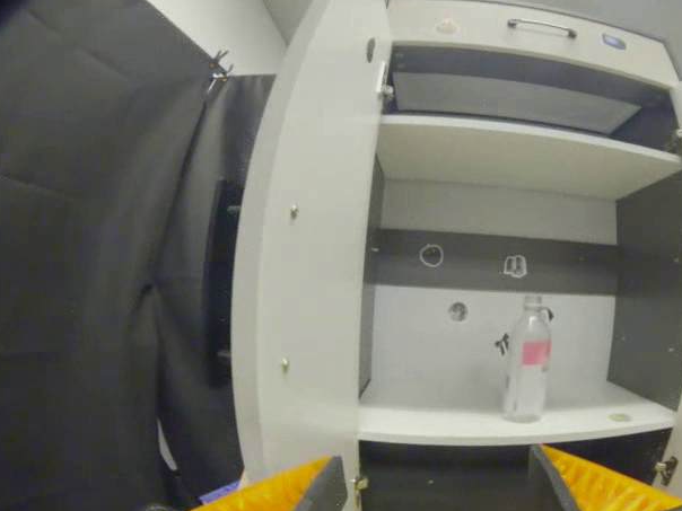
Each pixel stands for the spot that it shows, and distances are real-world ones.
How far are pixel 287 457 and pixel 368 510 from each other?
407 mm

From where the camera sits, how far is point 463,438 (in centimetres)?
36.8

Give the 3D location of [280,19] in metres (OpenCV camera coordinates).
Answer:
(-0.569, -1.919, 2.073)

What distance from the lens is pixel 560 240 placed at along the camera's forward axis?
25.24 inches

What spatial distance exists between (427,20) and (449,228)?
0.453 meters

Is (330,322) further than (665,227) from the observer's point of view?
No

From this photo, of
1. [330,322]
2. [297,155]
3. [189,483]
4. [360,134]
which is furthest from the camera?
[189,483]

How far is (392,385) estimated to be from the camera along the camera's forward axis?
25.21 inches

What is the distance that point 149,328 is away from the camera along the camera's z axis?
2.995 ft

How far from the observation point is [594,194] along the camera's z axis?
61.7 cm

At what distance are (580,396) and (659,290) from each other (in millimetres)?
264

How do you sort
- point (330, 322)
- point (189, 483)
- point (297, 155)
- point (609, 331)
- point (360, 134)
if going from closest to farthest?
point (297, 155) < point (330, 322) < point (360, 134) < point (609, 331) < point (189, 483)

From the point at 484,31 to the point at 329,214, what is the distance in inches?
19.05

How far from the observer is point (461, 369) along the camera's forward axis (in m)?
0.642

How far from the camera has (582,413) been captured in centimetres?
40.4

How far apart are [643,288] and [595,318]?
0.489 feet

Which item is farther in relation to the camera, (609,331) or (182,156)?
(182,156)

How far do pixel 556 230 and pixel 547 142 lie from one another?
0.279m

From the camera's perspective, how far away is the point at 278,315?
196mm

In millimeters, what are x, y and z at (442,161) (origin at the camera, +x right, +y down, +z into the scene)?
(170, -189, 595)

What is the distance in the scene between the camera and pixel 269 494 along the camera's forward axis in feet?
0.352

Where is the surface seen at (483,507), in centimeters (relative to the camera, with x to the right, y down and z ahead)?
(20.3, 47.0, 41.9)
